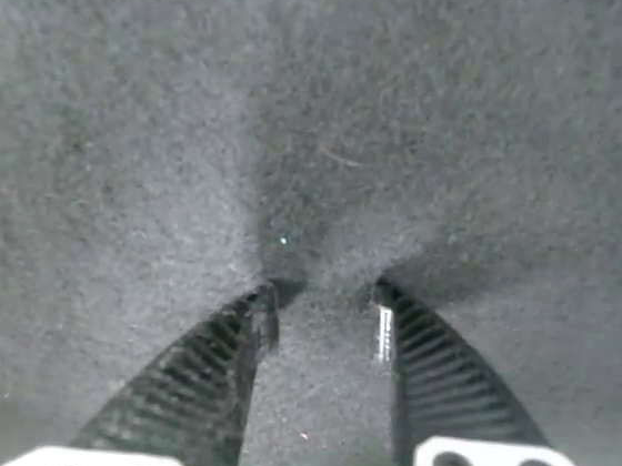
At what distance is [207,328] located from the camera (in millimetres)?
108

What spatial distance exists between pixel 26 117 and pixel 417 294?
0.102 m

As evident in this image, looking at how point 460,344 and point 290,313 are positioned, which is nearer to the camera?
point 460,344

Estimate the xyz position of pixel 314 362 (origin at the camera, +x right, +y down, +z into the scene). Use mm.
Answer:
(1, 38, 148)

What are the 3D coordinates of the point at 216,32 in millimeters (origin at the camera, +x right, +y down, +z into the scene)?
(-19, -40, 100)

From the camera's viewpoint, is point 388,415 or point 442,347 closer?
point 442,347

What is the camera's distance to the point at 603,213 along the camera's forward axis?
11.9 centimetres

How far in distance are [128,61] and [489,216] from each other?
8.7 cm

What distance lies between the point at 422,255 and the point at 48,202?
0.303 feet

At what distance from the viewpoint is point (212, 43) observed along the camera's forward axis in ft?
0.333

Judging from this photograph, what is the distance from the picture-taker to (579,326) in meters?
0.136

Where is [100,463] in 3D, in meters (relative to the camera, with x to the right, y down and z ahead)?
(-0.031, 0.034, 0.075)

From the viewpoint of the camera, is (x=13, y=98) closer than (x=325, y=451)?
Yes

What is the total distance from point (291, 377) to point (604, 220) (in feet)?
0.309

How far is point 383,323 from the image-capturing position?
0.389 feet

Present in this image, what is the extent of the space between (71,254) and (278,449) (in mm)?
93

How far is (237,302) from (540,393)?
9.7cm

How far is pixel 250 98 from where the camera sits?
107mm

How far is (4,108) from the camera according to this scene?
0.110 m

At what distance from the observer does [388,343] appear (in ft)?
0.381

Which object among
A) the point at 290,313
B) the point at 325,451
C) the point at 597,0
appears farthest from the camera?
the point at 325,451

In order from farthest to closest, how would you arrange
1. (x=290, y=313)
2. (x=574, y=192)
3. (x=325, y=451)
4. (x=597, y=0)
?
(x=325, y=451) → (x=290, y=313) → (x=574, y=192) → (x=597, y=0)

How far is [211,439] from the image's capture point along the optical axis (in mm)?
84
